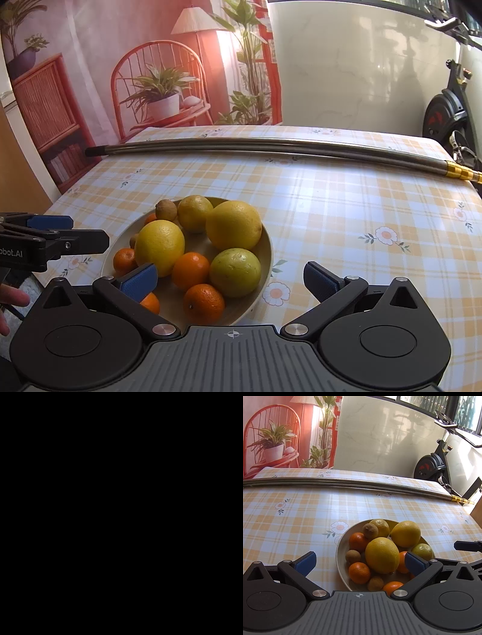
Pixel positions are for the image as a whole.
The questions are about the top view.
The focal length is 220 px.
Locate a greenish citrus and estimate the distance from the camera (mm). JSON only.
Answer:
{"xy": [234, 268], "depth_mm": 188}

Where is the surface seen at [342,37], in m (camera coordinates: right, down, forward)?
(0.653, -1.012, 0.898)

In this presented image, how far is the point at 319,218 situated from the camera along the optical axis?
0.891ft

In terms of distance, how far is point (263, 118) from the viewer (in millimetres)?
1171

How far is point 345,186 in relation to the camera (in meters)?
0.308

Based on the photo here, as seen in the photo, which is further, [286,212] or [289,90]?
[289,90]

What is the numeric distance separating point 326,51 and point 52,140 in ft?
4.723

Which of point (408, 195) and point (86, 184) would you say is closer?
point (408, 195)

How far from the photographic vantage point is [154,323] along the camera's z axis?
60 millimetres

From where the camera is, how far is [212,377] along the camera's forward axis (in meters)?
0.041

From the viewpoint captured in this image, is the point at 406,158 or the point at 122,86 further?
the point at 122,86

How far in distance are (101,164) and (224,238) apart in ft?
1.673

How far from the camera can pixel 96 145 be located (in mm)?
703

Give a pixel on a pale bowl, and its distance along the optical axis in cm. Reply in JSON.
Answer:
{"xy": [266, 242], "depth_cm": 22.5}

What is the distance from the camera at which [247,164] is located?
1.303ft

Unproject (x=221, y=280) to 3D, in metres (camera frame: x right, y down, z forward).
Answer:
(-0.008, 0.061, 0.191)

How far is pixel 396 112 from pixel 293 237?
1.430 m

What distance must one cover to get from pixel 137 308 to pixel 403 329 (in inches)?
3.42

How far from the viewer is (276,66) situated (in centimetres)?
105.8
